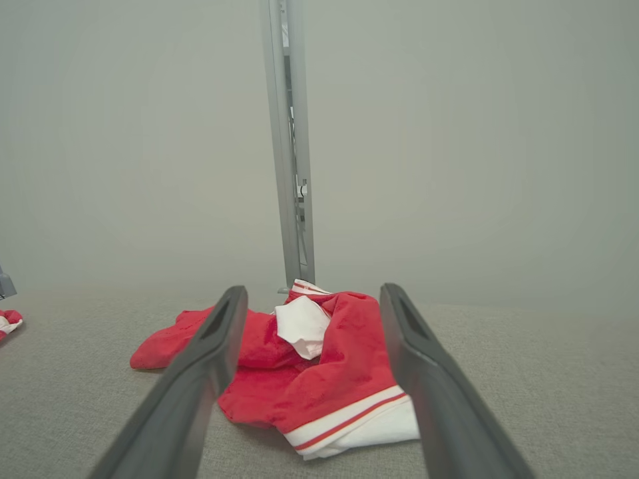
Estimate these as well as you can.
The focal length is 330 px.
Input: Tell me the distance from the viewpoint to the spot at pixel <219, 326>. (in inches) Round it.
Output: I'd estimate 3 in.
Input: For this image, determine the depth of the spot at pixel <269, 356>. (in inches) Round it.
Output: Roughly 12 in.
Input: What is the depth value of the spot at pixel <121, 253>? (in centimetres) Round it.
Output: The camera is 87 cm from the spot at pixel <121, 253>.
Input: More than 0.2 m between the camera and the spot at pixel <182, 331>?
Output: yes
